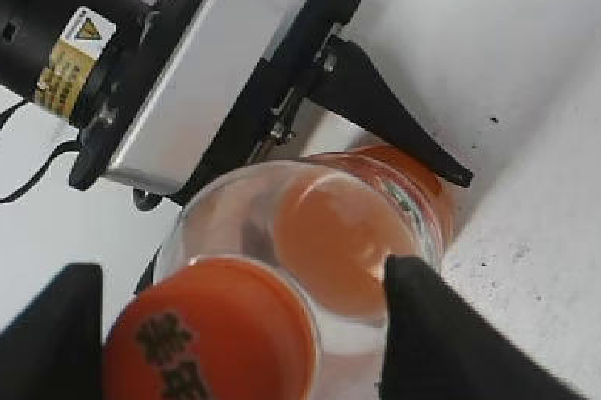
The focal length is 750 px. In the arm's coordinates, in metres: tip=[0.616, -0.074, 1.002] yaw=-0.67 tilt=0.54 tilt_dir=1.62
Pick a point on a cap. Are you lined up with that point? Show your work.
Cap: at (207, 365)
Where the gripper would land: (245, 321)
Offset right in the image ≈ 0.000 m
Offset up in the image ≈ -0.002 m
Image right, in the arm's axes = (cos(yaw), sin(yaw)) = (cos(-0.67), sin(-0.67)) = (0.784, -0.621)
Image up, in the arm's axes = (-sin(yaw), cos(yaw)) = (0.621, 0.784)
Move = offset right * image right + offset up * image up = 0.000 * (0.784, -0.621) + (-0.002) * (0.621, 0.784) = (-0.001, -0.002) m
New position = tip + move = (0.616, -0.074) + (-0.001, -0.002) = (0.615, -0.076) m
Distance to move = sqrt((-0.001)^2 + (-0.002)^2) = 0.002 m
Lined up (within 0.02 m)? 0.002 < 0.02, so yes
